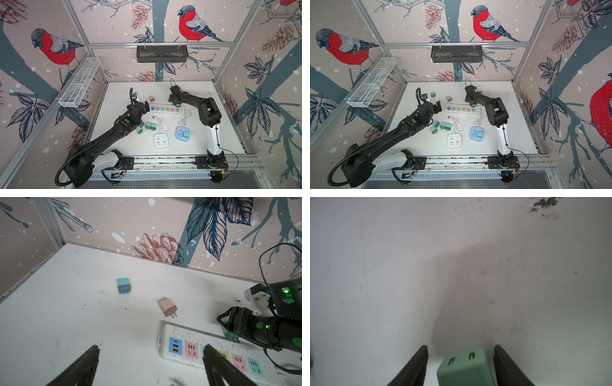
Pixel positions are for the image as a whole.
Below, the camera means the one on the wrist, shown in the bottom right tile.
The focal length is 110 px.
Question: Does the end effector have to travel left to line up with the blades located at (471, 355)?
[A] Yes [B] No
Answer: B

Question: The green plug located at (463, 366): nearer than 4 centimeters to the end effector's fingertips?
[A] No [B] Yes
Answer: B

